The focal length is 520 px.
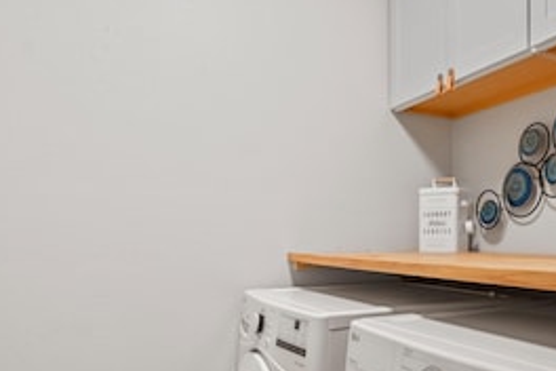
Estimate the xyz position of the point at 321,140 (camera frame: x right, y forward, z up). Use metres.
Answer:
(0.17, 1.87, 0.15)

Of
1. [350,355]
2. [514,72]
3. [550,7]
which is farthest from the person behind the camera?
[514,72]

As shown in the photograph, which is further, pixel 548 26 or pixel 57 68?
pixel 57 68

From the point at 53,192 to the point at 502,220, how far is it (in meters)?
1.36

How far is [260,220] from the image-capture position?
5.83 ft

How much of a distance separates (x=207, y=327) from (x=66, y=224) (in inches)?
18.9

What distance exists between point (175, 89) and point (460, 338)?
1244 millimetres

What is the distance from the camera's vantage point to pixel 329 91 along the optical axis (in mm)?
1899

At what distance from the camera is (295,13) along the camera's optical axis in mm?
1898

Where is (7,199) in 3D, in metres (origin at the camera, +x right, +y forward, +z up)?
(-0.67, 1.59, -0.06)

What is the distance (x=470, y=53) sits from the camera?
1.48 m

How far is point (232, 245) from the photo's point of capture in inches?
68.3

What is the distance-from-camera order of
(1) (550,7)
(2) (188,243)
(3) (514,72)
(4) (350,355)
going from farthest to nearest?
(2) (188,243)
(3) (514,72)
(1) (550,7)
(4) (350,355)

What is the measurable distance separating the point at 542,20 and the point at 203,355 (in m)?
1.36

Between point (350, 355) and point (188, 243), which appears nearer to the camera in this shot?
point (350, 355)

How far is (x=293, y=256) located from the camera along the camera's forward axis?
174cm

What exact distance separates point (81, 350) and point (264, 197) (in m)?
0.69

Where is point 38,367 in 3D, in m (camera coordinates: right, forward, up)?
(-0.61, 1.55, -0.50)

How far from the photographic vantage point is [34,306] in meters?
1.57

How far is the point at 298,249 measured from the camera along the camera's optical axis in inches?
71.2

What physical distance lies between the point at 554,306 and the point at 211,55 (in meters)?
1.28

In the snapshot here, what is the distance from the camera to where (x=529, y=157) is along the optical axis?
1586 millimetres
